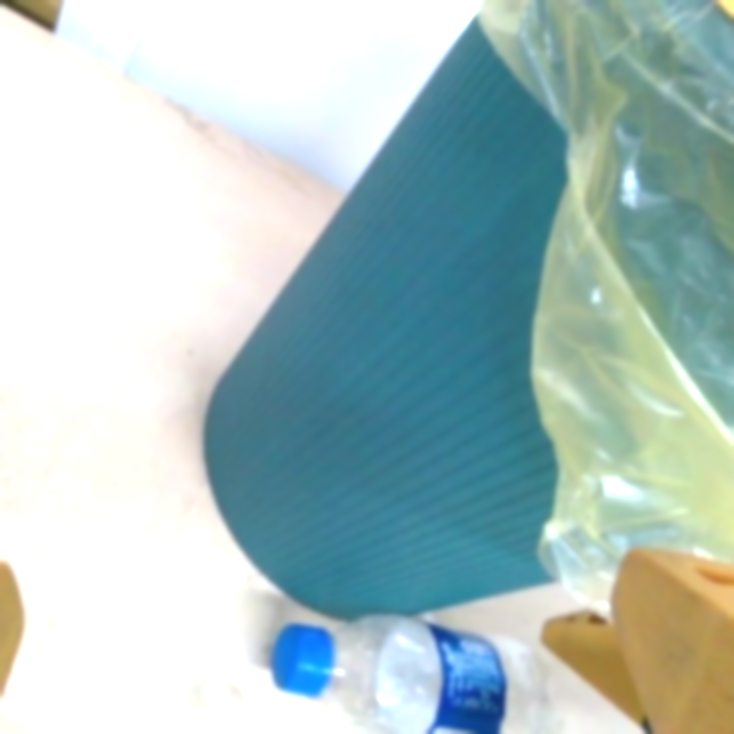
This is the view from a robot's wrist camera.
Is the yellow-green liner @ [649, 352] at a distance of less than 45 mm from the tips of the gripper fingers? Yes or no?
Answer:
No.
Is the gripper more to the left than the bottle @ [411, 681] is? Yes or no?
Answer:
Yes.
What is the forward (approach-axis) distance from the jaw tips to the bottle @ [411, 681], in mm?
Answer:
Roughly 117 mm.
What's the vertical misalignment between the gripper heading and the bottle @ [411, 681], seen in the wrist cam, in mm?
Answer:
186 mm down.
